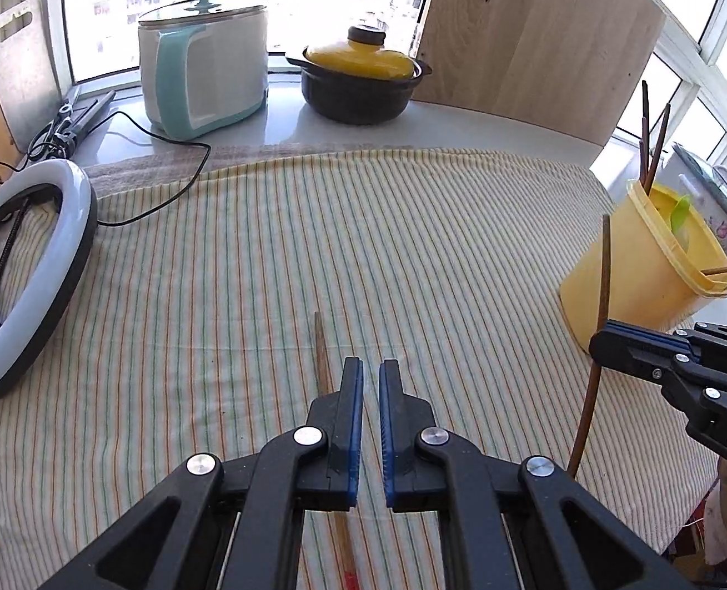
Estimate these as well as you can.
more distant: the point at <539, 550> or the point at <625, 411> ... The point at <625, 411>.
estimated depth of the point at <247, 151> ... 33.5 centimetres.
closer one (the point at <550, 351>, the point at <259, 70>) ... The point at <550, 351>.
